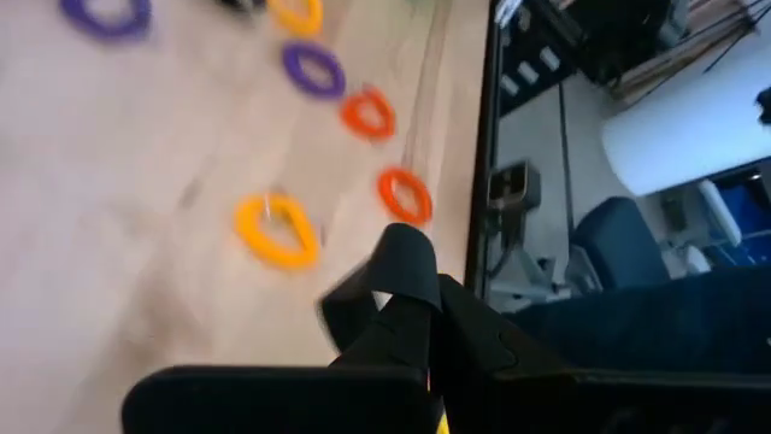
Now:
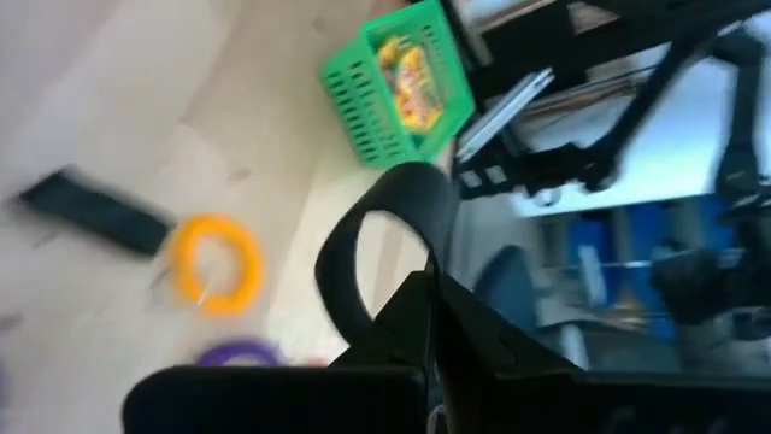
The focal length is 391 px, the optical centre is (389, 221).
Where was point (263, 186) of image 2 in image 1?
out of view
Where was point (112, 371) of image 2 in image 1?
[235, 29]
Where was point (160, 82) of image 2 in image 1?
out of view
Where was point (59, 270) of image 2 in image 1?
out of view
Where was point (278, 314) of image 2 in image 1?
[339, 52]
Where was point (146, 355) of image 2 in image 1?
[253, 30]
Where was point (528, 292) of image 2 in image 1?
[647, 245]
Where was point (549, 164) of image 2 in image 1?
[605, 38]
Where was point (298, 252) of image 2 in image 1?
[350, 24]
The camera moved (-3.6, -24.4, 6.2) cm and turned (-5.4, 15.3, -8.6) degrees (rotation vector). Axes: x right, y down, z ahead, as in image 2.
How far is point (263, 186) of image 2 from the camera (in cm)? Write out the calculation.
In image 1: out of view, so can't triangulate
Depth ≈ 24.0 cm
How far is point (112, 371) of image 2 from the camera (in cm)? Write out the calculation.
In image 1: (235, 29)
Lens distortion: small
Without the rotation = (235, 29) rotated by (5.4, -15.3, 8.6) degrees = (125, -89)
Disparity in y = -89 - 371 = -460 px
Pixels from centre = -89 - 221 = -310 px
Depth = (focal length × move down - pixels from centre × move ahead) / disparity = (391 × (-24.4) - (-310) × 6.2) / (-460) = (-9540.4 - (-1922)) / (-460) = -7618.4 / (-460) = 16.6 cm
